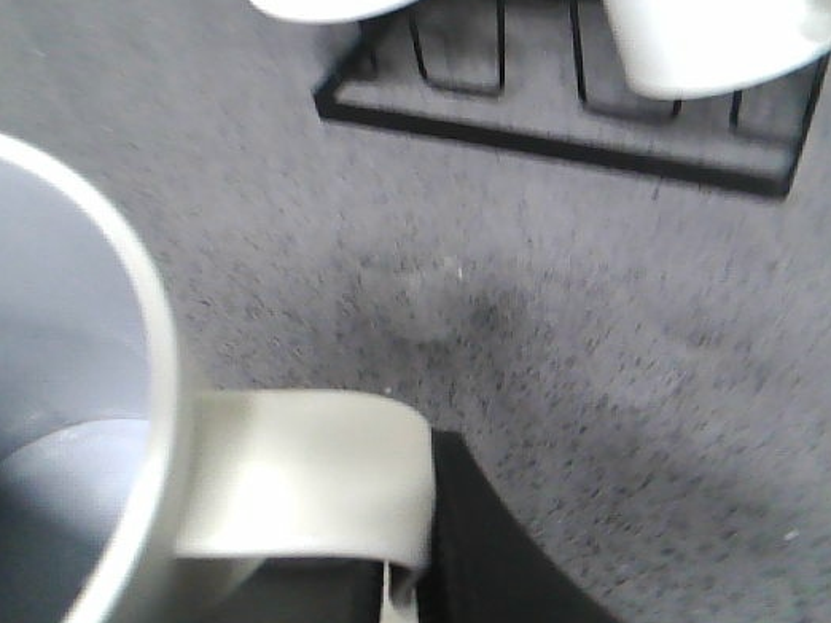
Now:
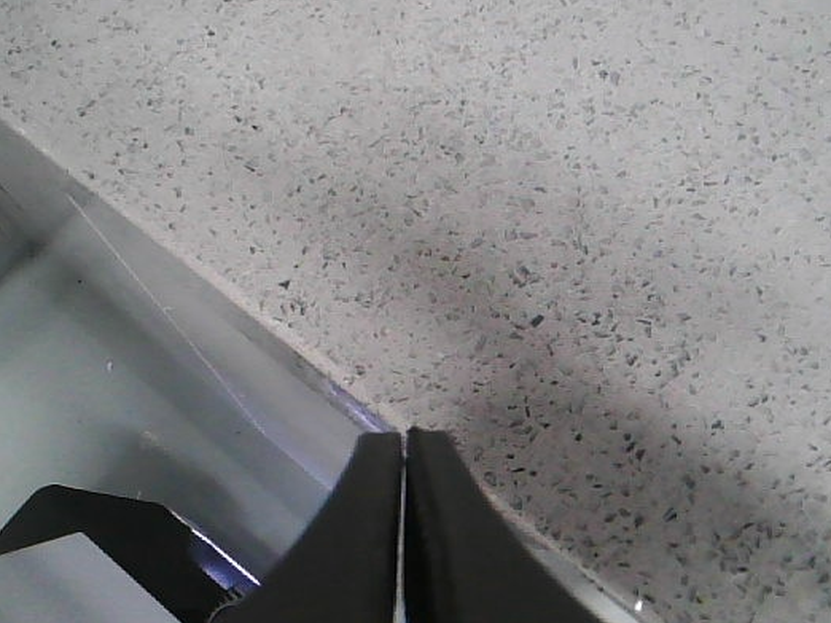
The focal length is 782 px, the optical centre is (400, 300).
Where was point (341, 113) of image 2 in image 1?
out of view
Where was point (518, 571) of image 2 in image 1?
on the gripper
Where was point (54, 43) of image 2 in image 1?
out of view
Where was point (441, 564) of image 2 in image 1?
on the gripper
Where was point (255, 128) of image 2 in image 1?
out of view
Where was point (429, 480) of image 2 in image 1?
on the gripper
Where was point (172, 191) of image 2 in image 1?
out of view
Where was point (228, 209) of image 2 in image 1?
out of view
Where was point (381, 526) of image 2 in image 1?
on the gripper
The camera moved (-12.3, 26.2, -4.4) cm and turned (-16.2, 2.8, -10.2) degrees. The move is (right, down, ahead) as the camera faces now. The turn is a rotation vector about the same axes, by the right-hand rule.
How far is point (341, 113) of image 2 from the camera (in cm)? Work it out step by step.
Same point in image 1: out of view, so can't triangulate
Depth by eye: about 23.5 cm
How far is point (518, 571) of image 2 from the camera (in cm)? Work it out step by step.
Same point in image 1: it moves with the camera, so can't triangulate
Depth by eye: about 7.7 cm
